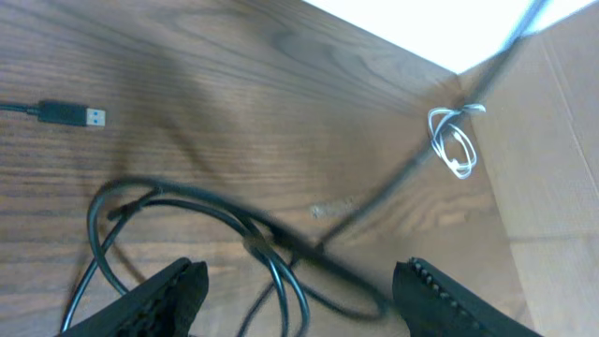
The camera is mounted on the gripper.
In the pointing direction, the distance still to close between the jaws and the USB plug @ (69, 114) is 14.6 centimeters.
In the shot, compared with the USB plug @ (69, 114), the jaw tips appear lower.
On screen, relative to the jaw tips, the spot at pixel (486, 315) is lower.
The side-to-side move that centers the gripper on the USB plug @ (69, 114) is 17.1 centimeters to the left.
